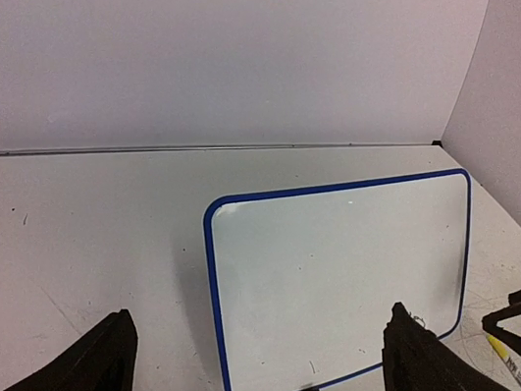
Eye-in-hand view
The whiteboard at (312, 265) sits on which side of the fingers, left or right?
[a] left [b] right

b

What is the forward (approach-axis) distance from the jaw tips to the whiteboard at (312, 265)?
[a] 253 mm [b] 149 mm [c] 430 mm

b

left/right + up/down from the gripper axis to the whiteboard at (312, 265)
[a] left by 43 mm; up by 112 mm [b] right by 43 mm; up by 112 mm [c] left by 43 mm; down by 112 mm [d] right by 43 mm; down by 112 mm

d

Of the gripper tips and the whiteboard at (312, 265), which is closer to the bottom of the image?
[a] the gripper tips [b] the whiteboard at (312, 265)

a

